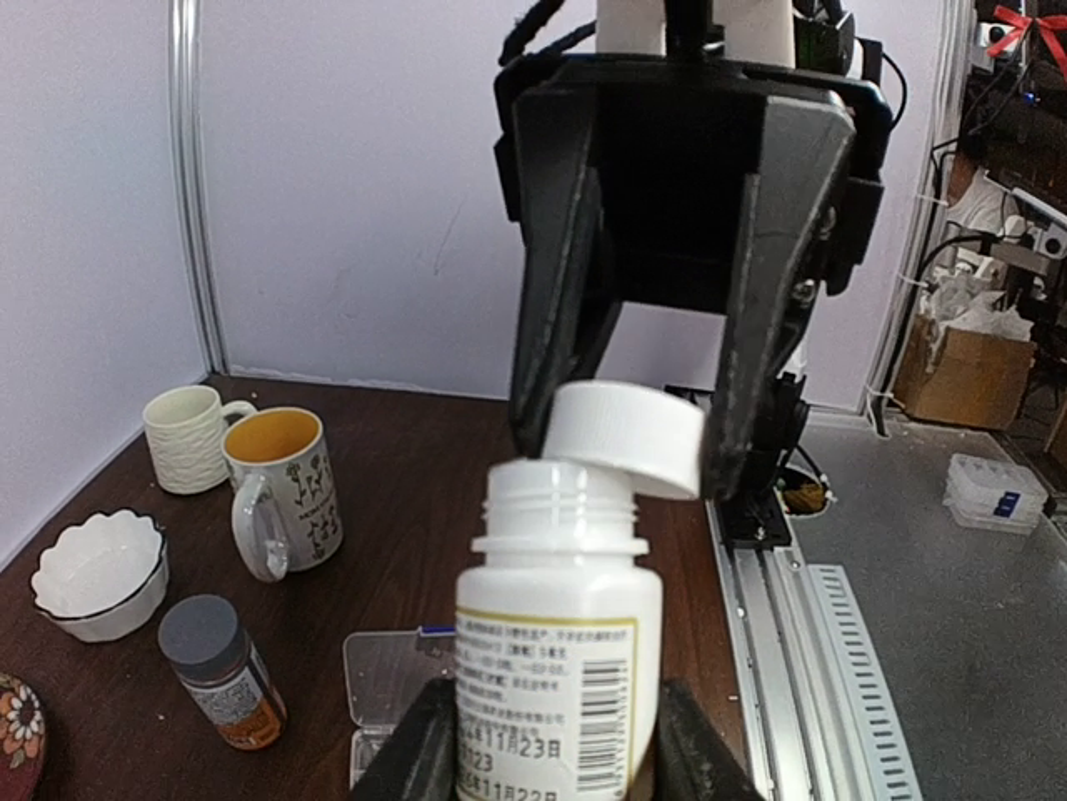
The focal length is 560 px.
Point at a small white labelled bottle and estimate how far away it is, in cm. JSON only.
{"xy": [557, 616], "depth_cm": 7.3}
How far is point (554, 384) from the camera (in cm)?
9.6
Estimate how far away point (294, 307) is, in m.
0.769
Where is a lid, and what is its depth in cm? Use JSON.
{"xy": [642, 433], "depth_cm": 8.0}
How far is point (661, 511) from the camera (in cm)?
54.9
